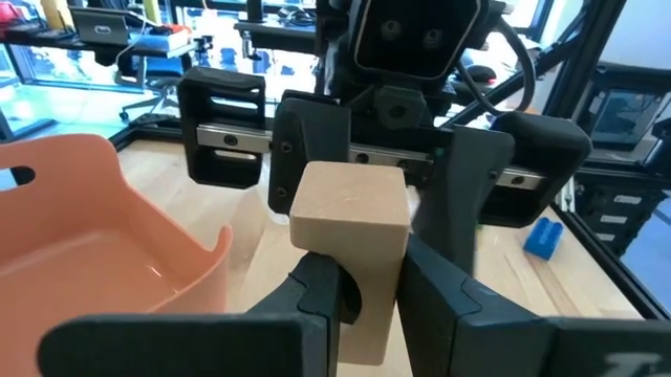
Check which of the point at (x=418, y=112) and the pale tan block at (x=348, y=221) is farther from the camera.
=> the point at (x=418, y=112)
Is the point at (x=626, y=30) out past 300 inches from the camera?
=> no
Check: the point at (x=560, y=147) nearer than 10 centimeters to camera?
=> no
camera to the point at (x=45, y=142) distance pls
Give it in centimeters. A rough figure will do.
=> ~33 centimeters
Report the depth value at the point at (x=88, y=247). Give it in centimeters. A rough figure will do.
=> ~37 centimeters
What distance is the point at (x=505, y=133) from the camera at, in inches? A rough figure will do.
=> ~6 inches
